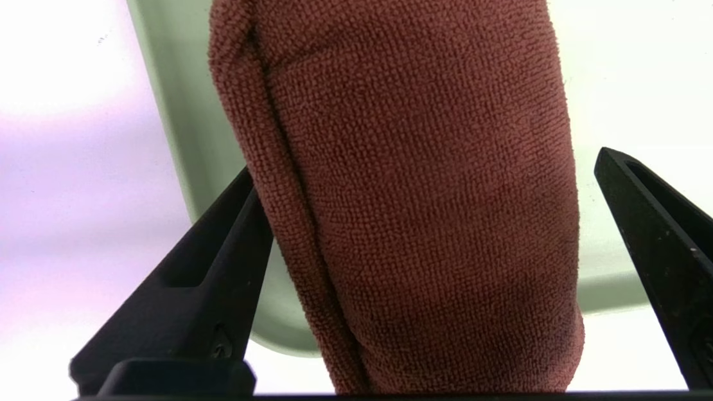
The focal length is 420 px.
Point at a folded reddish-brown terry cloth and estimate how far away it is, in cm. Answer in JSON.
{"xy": [411, 182], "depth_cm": 8.2}
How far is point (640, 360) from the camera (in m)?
0.172
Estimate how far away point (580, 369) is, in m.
0.172
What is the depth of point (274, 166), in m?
0.086
